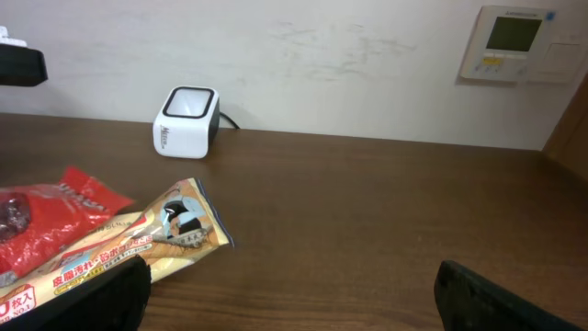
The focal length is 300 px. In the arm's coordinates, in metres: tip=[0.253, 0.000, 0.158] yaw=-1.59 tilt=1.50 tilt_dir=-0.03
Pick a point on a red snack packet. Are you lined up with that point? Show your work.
Red snack packet: at (51, 212)
Going straight down, the gripper lands: below the picture
Offset right in the picture ≈ -0.221 m
Offset up in the picture ≈ 0.156 m
Picture right, in the arm's axes = (cos(yaw), sin(yaw)) = (cos(-1.59), sin(-1.59)) = (-0.019, -1.000)
Picture up, in the arm's axes = (-sin(yaw), cos(yaw)) = (1.000, -0.019)
Move = offset right * picture right + offset up * picture up = -0.221 * (-0.019, -1.000) + 0.156 * (1.000, -0.019) = (0.160, 0.218) m
Goal = tip + move = (0.253, 0.000) + (0.160, 0.218) = (0.413, 0.218) m
Length of the move = sqrt(0.160^2 + 0.218^2) = 0.270 m
Lined up (within 0.02 m)? 0.270 >= 0.02, so no
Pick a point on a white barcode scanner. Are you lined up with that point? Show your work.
White barcode scanner: at (188, 116)
Going straight down, the gripper lands: below the picture
Offset right in the picture ≈ -0.164 m
Offset up in the picture ≈ 0.400 m
Picture right, in the arm's axes = (cos(yaw), sin(yaw)) = (cos(-1.59), sin(-1.59)) = (-0.019, -1.000)
Picture up, in the arm's axes = (-sin(yaw), cos(yaw)) = (1.000, -0.019)
Move = offset right * picture right + offset up * picture up = -0.164 * (-0.019, -1.000) + 0.400 * (1.000, -0.019) = (0.403, 0.156) m
Goal = tip + move = (0.253, 0.000) + (0.403, 0.156) = (0.656, 0.156) m
Length of the move = sqrt(0.403^2 + 0.156^2) = 0.432 m
Lined up (within 0.02 m)? 0.432 >= 0.02, so no
